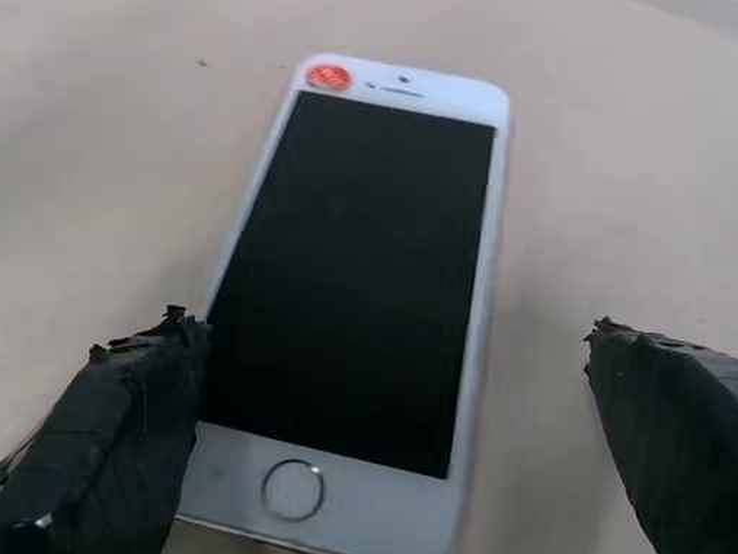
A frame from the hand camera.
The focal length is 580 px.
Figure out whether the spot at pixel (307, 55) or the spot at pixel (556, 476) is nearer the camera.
spot at pixel (556, 476)
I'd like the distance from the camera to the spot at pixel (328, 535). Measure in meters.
0.085
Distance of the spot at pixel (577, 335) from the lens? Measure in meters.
0.112
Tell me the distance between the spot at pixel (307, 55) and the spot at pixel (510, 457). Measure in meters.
0.107
